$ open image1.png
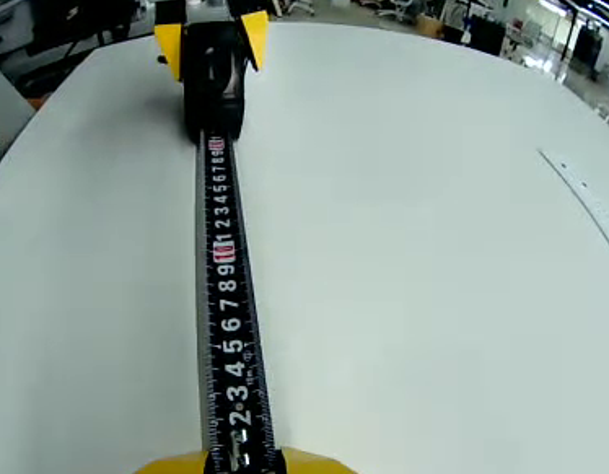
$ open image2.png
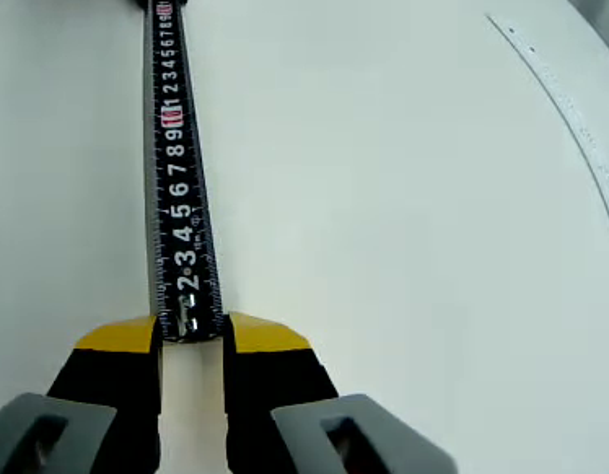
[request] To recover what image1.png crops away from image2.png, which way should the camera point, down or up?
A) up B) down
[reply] B
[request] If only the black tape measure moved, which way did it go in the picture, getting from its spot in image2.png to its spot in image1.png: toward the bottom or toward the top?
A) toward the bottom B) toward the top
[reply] A
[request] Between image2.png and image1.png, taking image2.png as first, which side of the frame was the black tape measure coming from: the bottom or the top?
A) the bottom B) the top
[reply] B
